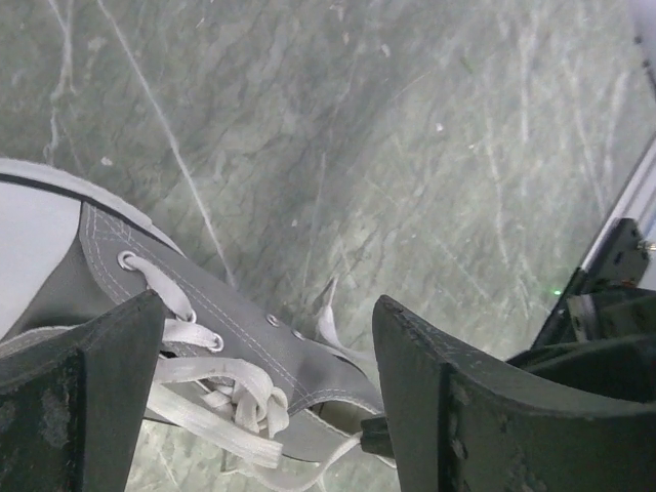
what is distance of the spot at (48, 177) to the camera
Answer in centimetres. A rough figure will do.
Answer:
16
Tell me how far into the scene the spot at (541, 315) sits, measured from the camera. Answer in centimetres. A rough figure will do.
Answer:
41
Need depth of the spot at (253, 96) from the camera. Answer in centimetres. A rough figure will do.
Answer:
24
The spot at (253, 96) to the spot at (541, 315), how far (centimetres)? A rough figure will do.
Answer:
32
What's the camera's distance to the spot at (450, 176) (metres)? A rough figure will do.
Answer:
0.33
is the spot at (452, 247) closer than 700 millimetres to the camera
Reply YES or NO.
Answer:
YES
